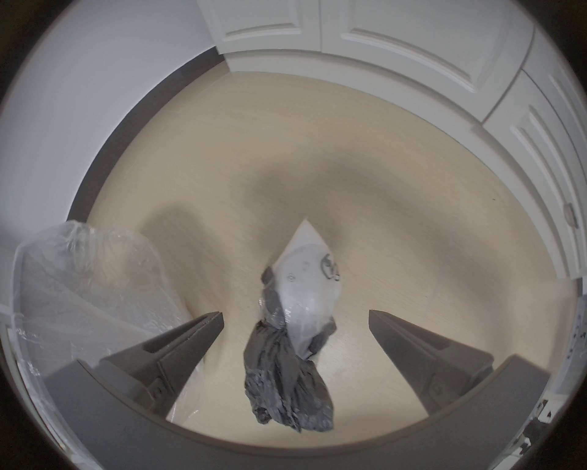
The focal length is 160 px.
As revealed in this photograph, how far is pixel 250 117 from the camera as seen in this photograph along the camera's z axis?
30.6 centimetres

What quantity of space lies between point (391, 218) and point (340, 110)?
0.263 meters

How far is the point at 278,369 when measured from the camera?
0.303ft

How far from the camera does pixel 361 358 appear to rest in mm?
172

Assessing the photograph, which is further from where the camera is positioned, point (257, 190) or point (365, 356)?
point (257, 190)

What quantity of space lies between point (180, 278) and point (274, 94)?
46.8 centimetres

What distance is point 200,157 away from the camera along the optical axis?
291 mm

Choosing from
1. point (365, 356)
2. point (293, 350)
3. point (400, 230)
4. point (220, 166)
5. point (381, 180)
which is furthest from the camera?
point (220, 166)

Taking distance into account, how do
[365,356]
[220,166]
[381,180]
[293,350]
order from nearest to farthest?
[293,350], [365,356], [381,180], [220,166]

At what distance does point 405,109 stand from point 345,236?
1.232 ft

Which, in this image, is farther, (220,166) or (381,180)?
(220,166)

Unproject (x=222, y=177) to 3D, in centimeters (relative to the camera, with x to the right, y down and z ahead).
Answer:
(-13.2, -10.8, 26.7)

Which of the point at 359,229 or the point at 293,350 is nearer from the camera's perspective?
the point at 293,350

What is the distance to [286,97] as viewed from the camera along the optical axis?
0.314 meters

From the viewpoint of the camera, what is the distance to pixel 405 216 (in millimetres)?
213

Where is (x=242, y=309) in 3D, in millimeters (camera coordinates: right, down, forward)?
(-72, 104, 206)

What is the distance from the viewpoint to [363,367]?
167 mm

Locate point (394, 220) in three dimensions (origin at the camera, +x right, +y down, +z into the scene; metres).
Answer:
(0.152, -0.022, 0.214)

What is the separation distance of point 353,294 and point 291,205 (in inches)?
6.05

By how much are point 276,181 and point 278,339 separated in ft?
0.722

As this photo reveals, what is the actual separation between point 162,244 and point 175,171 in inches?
6.64

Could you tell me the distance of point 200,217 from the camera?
0.825 ft

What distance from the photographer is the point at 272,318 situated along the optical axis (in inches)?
5.31
